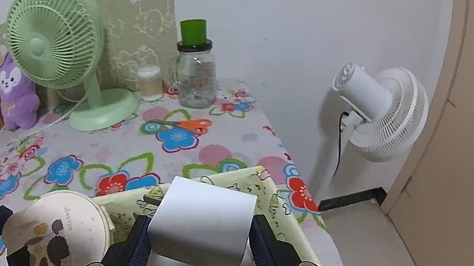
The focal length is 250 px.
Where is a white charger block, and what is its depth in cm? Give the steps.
Position in the image: (201, 223)
Opposite edges: (155, 213), (248, 236)
Apparent size = √((248 − 155)² + (236 − 213)²) = 96 px
Physical size ≈ 4.4 cm
Depth = focal length × physical size ÷ apparent size = 250 × 4.4 ÷ 96 = 11.5 cm
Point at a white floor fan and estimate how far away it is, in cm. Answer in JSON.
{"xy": [385, 121], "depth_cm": 48.9}
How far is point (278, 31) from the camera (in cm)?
55.5
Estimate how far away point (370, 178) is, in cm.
104.2
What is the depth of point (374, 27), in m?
0.54
